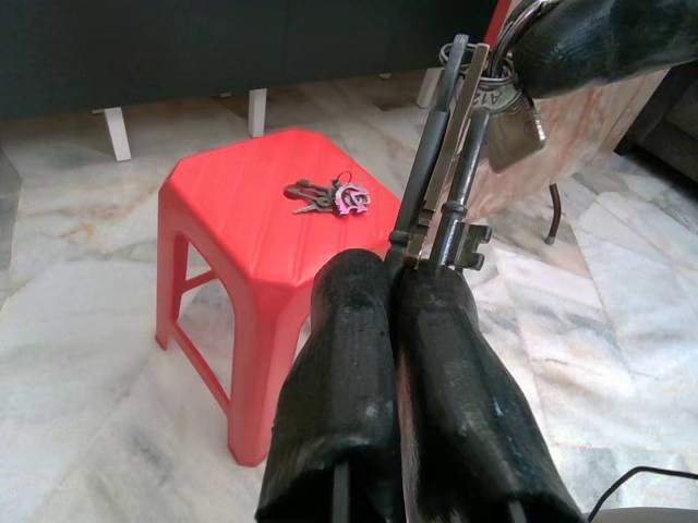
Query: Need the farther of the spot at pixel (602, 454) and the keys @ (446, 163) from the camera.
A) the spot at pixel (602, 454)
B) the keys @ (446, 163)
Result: A) the spot at pixel (602, 454)
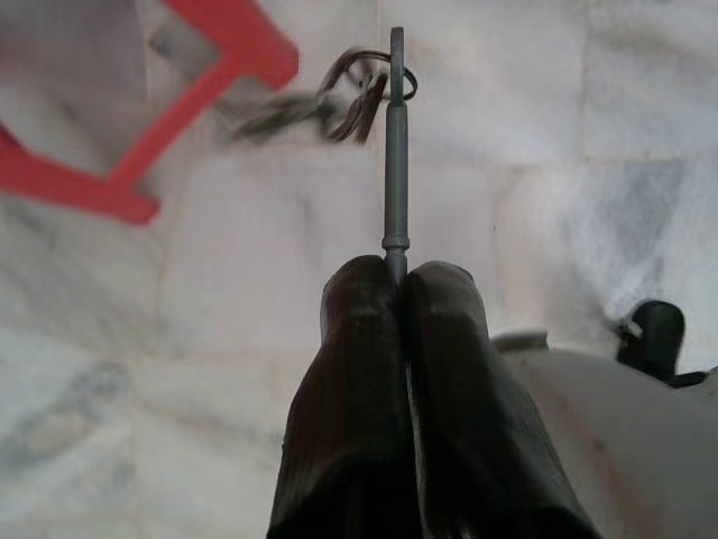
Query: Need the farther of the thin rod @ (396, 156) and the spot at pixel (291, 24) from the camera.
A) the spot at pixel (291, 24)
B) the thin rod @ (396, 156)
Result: A) the spot at pixel (291, 24)
